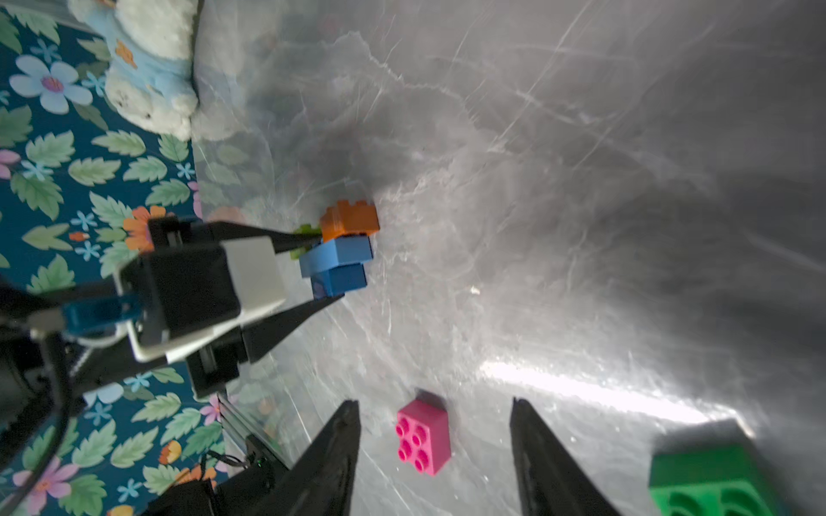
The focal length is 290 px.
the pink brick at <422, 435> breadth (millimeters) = 35
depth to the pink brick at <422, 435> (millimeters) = 187
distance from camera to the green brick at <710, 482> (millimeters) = 99
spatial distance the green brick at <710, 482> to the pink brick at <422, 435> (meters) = 0.138
